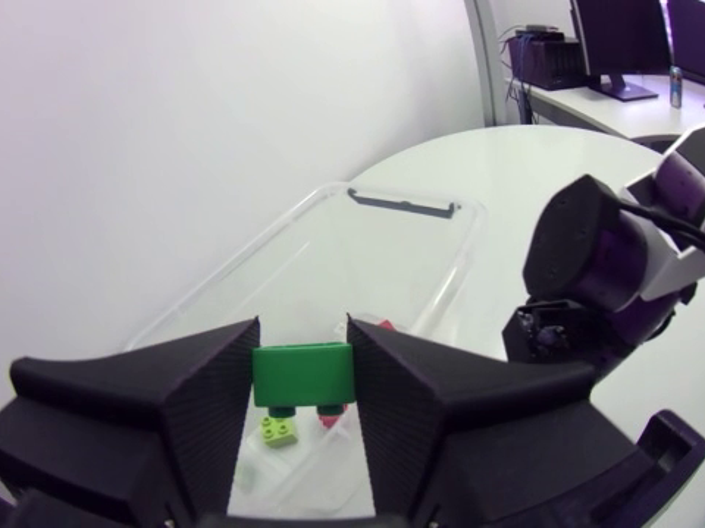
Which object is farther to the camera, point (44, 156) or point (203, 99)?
point (203, 99)

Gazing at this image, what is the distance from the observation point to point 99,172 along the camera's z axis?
36.2 centimetres

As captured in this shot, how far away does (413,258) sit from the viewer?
1.138 ft

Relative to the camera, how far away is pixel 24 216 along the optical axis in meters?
0.284

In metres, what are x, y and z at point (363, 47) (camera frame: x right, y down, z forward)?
(0.044, -0.518, 0.683)

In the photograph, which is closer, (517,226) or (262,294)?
(262,294)

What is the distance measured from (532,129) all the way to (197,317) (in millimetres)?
912

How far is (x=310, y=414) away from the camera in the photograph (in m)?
0.340

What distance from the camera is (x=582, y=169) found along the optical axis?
573 millimetres

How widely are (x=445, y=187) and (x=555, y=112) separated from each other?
32.84 inches

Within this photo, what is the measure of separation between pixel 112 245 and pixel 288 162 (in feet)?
1.213

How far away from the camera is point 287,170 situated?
0.632 meters

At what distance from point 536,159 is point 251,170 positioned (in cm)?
61.3

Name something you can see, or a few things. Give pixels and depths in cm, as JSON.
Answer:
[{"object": "green brick", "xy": [303, 371], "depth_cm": 9.5}, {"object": "container", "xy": [404, 204], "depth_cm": 31.7}]

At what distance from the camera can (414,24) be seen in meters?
0.799

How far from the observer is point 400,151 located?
0.896 m

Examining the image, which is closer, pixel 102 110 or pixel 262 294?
pixel 262 294

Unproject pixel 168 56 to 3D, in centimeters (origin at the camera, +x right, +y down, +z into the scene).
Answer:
(-27.3, -31.9, 37.9)
